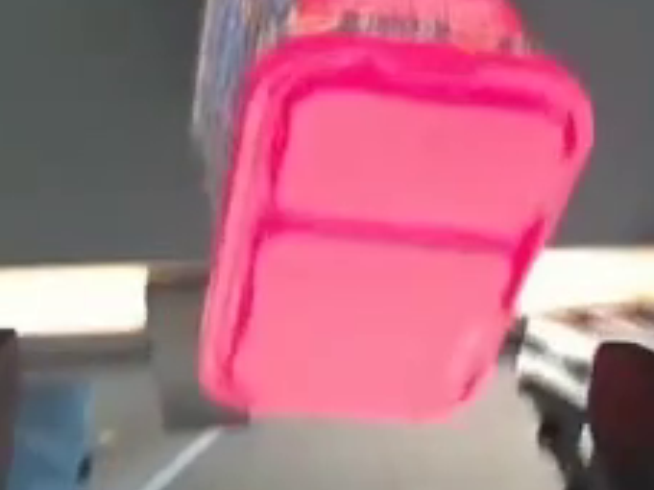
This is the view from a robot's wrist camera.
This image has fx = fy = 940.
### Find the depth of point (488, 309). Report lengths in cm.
It's roughly 14.7 cm from the lens.

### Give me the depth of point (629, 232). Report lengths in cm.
Looks like 25.0 cm.

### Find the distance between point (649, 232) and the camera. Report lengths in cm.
25.1 cm, roughly.

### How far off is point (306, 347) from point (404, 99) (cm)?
I get 4.5 cm.

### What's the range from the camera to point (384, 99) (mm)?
It's about 122 mm away.

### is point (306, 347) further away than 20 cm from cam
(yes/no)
no

